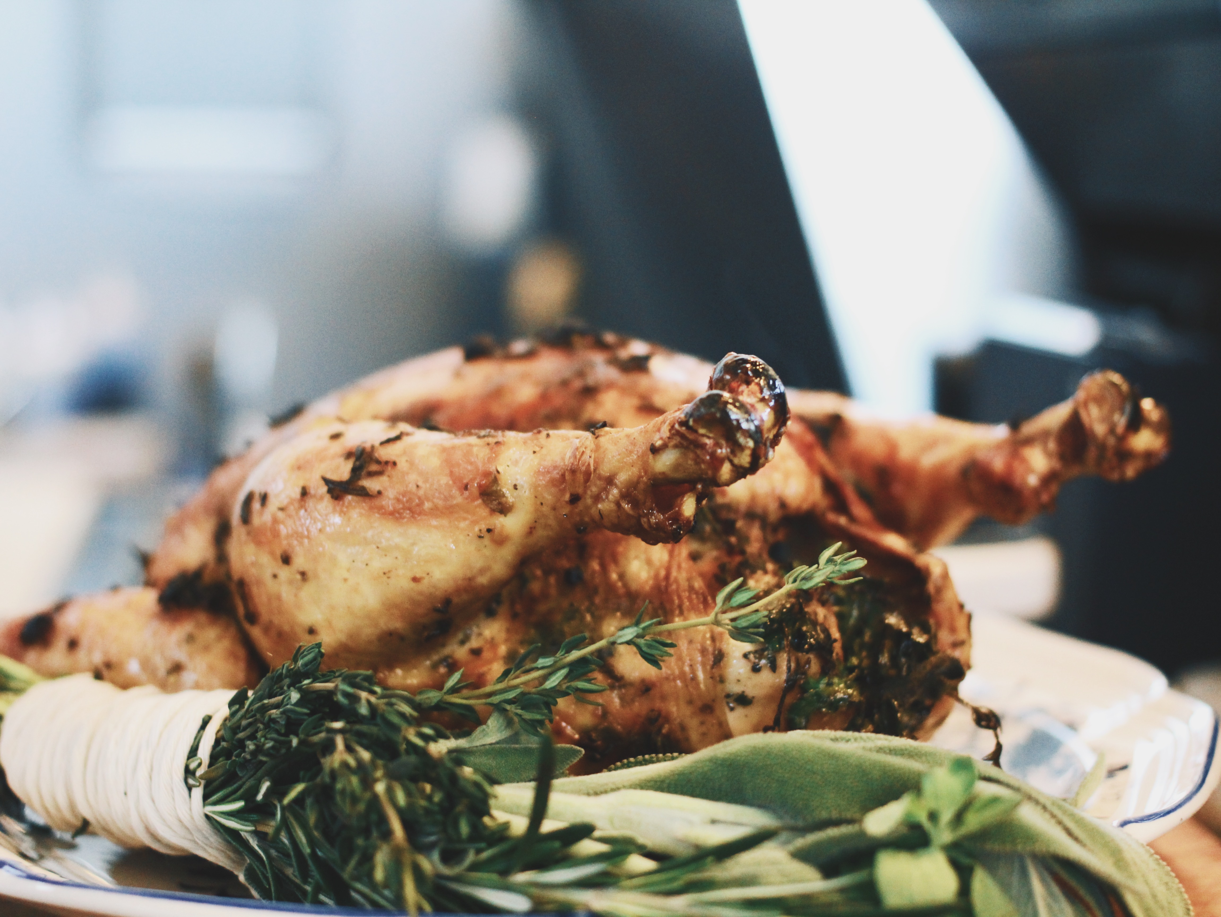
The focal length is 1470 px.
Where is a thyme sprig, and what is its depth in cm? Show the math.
Position in the image: (642, 634)
Endpoints: (426, 707), (862, 561)
Apparent size = √((862 − 426)² + (707 − 561)²) = 460 px
Physical size ≈ 8.5 cm
Distance from the camera = focal length × physical size / apparent size = 1470 × 8.5 / 460 = 27.2 cm
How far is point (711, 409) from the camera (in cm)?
26.2
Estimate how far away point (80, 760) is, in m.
0.299
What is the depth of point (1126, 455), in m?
0.345
